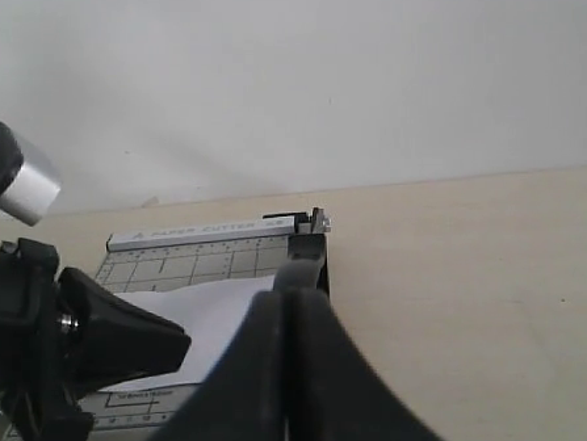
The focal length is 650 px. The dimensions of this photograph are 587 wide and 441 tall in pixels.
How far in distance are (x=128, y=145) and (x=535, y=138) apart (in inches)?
16.73

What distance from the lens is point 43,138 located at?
694 mm

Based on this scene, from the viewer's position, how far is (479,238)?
0.58m

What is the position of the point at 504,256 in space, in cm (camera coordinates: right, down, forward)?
(17.7, 2.9, 55.2)

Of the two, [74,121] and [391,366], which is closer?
[391,366]

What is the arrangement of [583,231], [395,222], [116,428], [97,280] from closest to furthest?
[116,428] → [97,280] → [583,231] → [395,222]

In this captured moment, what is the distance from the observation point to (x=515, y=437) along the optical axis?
39.3cm

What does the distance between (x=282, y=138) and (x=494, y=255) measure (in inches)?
9.66

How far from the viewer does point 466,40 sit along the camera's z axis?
24.10 inches

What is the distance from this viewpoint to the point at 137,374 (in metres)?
0.35

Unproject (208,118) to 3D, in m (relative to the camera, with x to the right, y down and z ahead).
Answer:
(-0.089, -0.106, 0.671)

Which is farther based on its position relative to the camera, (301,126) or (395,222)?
(301,126)

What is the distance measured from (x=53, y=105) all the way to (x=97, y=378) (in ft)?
1.38

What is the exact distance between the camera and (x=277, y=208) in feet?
2.24

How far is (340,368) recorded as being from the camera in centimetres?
9.2

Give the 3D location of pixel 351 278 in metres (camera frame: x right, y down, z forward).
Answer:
(0.048, 0.048, 0.552)

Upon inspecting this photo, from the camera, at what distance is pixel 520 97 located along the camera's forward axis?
0.64 m

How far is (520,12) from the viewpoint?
0.60 meters

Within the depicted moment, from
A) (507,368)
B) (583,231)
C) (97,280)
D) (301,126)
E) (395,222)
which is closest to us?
(507,368)

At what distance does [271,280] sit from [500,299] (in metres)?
0.17

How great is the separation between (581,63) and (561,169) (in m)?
0.11

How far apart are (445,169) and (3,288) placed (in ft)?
1.61

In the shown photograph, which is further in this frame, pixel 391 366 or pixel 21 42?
pixel 21 42
